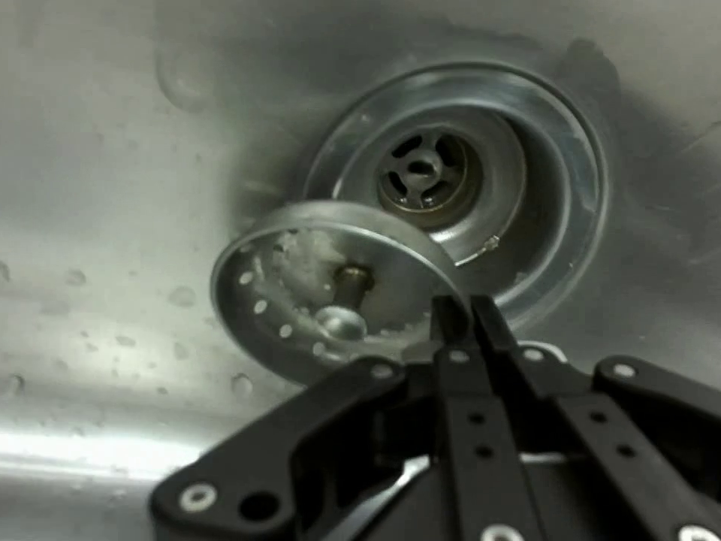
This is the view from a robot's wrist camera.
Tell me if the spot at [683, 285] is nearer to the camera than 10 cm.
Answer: No
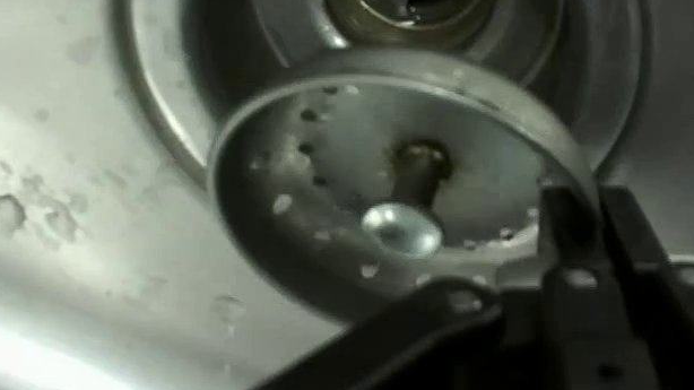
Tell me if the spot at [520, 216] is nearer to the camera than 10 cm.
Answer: No
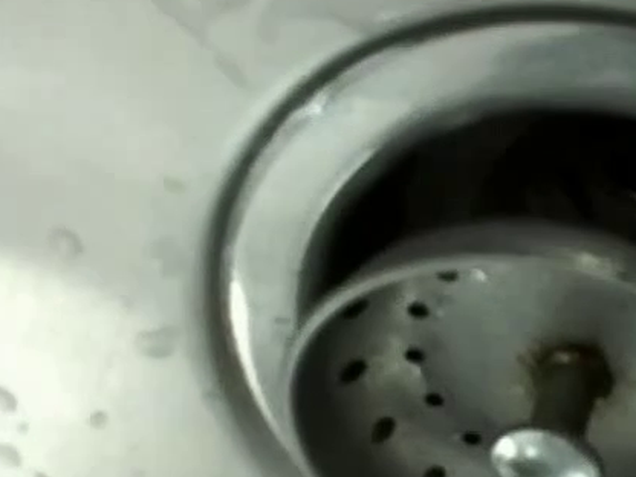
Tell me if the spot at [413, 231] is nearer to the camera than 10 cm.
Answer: No
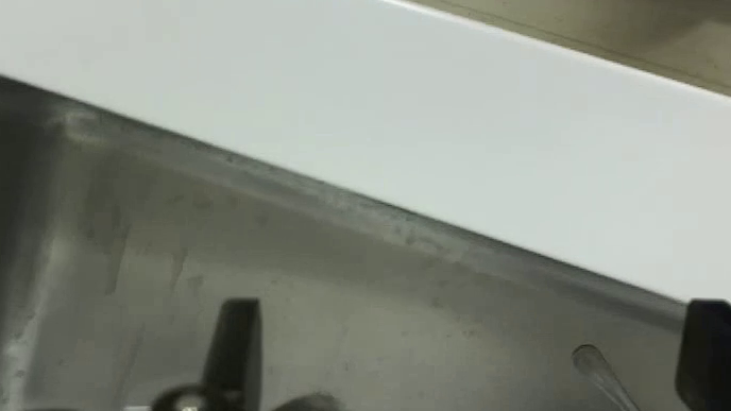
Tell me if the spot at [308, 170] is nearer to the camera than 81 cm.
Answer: Yes
